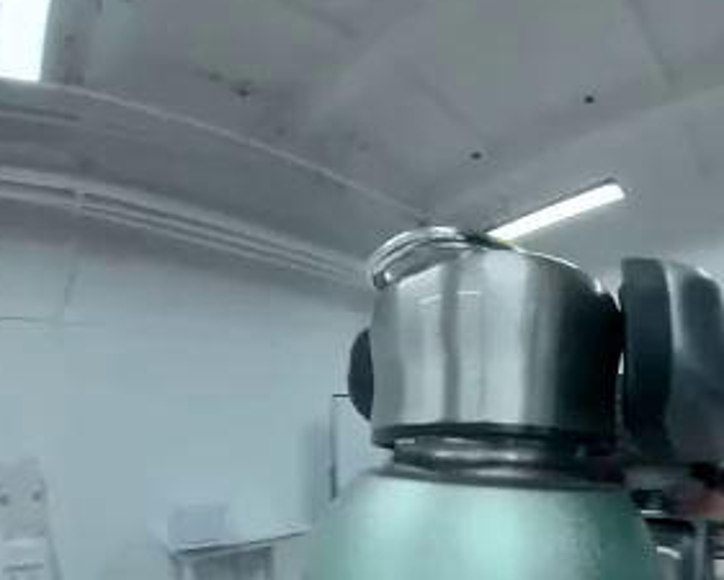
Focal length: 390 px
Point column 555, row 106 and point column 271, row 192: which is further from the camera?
point column 271, row 192
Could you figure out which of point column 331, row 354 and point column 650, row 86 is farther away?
point column 331, row 354
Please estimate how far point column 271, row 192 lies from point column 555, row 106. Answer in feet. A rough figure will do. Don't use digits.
eight feet
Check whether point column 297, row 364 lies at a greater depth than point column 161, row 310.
yes
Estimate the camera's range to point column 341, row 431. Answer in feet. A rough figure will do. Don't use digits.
ten feet
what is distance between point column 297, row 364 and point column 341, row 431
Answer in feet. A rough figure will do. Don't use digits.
two feet
